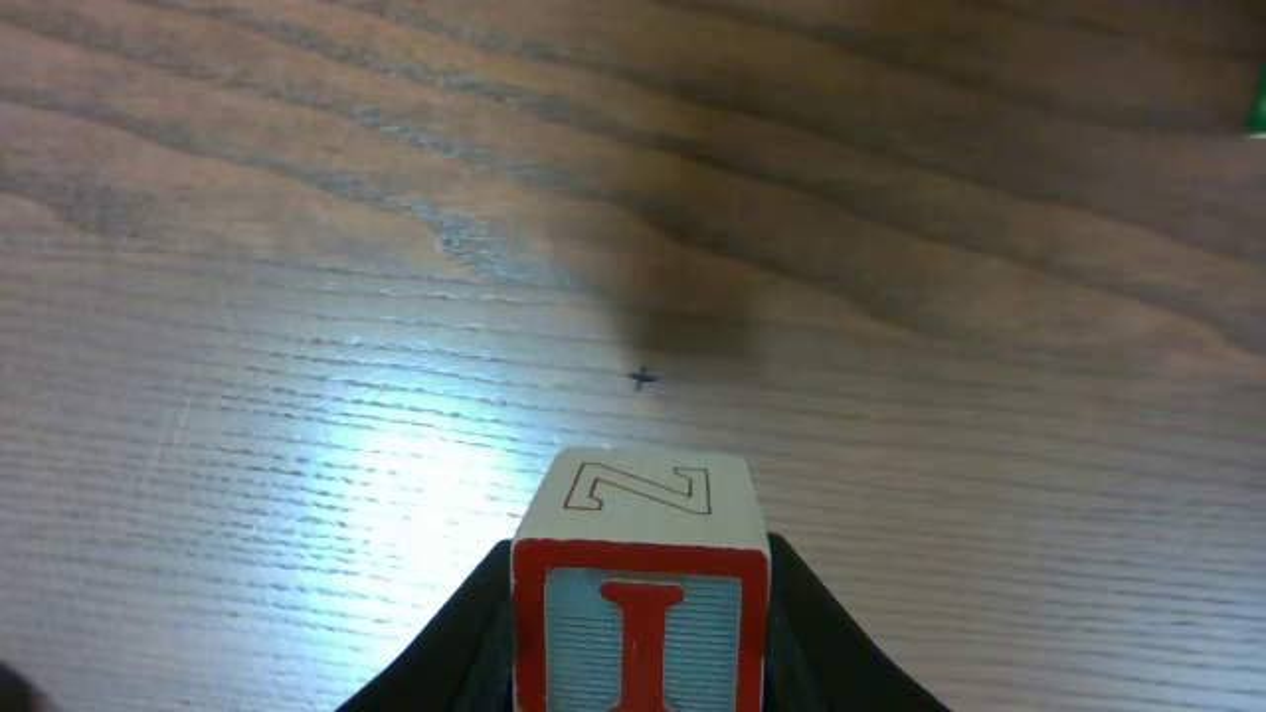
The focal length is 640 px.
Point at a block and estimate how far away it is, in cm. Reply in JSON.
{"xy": [639, 554], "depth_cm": 7.3}
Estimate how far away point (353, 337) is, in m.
0.142
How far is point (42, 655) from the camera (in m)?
0.157
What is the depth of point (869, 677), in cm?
6.0
